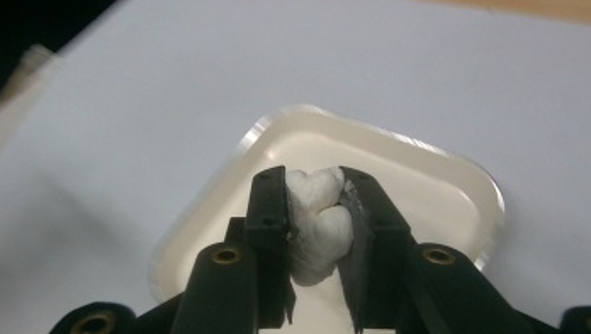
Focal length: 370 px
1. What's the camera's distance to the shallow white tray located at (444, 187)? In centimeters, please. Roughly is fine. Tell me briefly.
Estimated at 21 centimetres.
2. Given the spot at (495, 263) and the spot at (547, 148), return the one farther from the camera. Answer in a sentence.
The spot at (547, 148) is the farther one.
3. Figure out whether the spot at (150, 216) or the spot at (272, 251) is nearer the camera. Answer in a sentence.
The spot at (272, 251) is closest.
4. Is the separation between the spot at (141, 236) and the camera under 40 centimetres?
Yes.
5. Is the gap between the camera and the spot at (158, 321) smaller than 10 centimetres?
Yes.
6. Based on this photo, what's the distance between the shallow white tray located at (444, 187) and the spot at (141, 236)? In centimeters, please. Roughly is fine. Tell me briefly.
roughly 19 centimetres
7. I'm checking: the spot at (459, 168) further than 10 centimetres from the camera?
Yes.
